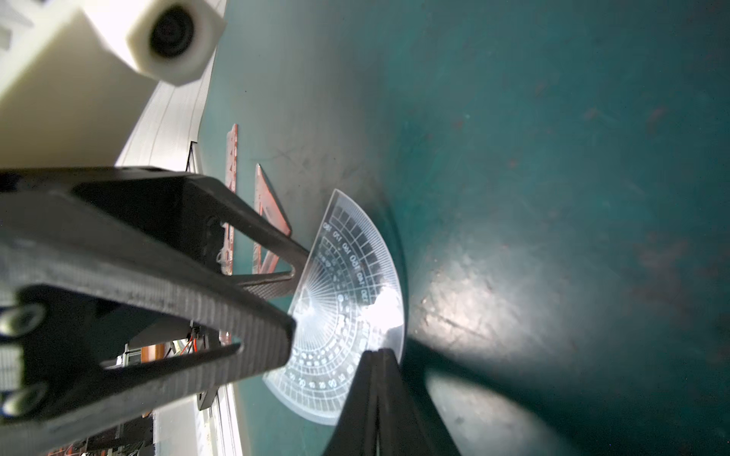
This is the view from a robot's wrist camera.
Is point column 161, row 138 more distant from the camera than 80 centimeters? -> Nope.
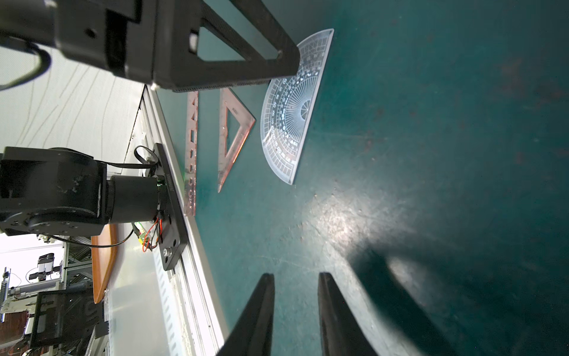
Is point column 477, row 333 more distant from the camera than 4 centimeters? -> Yep.
